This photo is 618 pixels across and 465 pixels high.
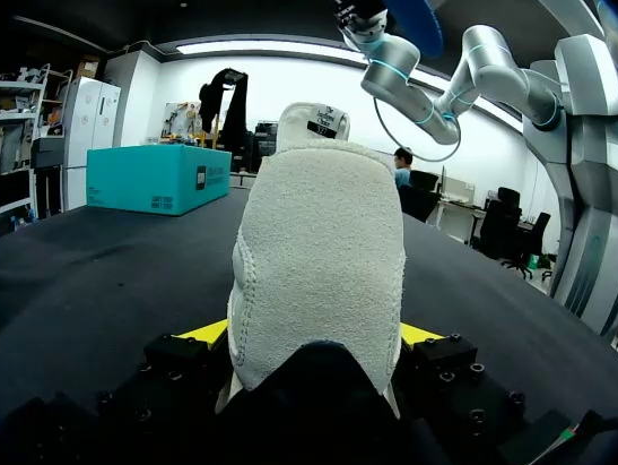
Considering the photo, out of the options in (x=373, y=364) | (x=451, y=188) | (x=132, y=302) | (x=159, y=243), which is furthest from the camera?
(x=451, y=188)

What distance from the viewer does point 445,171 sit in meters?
3.039

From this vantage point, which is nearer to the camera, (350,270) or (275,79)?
(350,270)

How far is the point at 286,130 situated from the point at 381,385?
19.4cm

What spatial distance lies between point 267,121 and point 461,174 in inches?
119.21

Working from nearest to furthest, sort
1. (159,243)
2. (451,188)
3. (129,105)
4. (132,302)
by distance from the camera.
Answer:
(132,302), (159,243), (129,105), (451,188)

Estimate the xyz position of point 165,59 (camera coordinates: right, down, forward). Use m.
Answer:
(-2.320, -2.767, 2.545)

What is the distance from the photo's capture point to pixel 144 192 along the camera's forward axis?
0.396 metres

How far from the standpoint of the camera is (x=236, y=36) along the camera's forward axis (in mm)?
2212

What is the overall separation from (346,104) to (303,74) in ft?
2.446

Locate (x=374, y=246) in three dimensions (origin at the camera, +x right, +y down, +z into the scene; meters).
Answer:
(0.022, 0.005, 0.077)

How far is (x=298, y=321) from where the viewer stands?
0.071 m

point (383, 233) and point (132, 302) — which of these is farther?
point (132, 302)

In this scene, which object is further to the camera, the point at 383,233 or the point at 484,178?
the point at 484,178

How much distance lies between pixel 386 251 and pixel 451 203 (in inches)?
133.80

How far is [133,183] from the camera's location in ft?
1.276

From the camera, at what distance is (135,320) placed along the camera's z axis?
133mm

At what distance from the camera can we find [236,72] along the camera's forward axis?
1.941m

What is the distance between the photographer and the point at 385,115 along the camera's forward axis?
115.42 inches

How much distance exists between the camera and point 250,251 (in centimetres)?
7.9

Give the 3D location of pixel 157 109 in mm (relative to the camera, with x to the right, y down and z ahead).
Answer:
(-2347, -1896, 2779)

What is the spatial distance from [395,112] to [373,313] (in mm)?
3541

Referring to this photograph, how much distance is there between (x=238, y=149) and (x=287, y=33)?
1.726m
